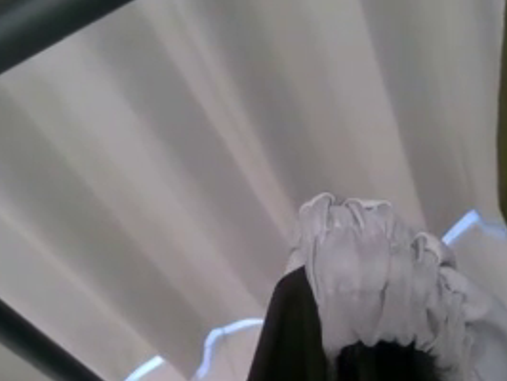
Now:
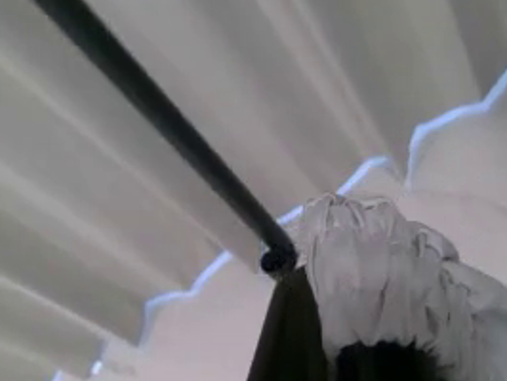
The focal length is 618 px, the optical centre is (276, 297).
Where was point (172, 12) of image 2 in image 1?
[130, 137]
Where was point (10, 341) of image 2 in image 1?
out of view
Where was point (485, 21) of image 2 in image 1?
[440, 177]
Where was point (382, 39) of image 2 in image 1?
[338, 182]
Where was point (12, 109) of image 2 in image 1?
out of view
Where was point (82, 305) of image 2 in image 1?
out of view
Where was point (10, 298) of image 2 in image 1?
out of view
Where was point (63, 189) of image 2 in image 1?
out of view
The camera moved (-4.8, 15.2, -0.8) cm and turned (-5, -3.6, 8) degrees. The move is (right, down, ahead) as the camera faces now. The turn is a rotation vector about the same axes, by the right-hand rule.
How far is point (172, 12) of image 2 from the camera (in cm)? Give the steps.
Same point in image 1: (130, 137)
Lens distortion: small
Without the rotation = (130, 137) rotated by (5, 3.6, -8) degrees = (142, 101)
Disparity in y = 101 − 12 = 89 px
Pixels from centre = 101 − 297 = -196 px
Depth = (focal length × move down − pixels from centre × move ahead) ÷ disparity = (618 × 15.2 − (-196) × (-0.8)) ÷ 89 = (9393.6 − 156.8) ÷ 89 = 9236.8 ÷ 89 = 103.8 cm
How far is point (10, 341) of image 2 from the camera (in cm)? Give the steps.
Same point in image 1: out of view, so can't triangulate
Depth ≈ 145.6 cm
